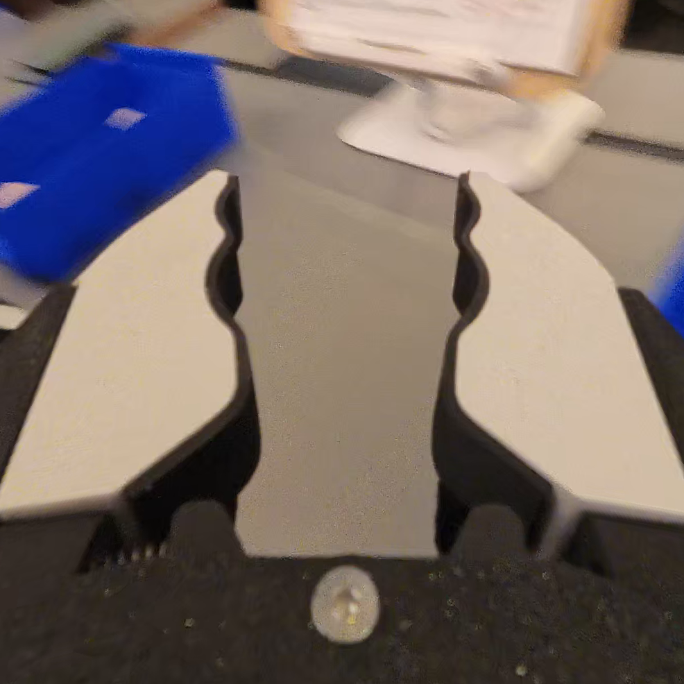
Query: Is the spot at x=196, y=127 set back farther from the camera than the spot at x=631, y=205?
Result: yes
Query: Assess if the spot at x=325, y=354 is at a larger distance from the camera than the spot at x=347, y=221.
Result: no
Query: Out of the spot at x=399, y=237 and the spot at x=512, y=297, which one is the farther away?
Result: spot at x=399, y=237
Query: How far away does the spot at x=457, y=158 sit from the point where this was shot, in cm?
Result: 51
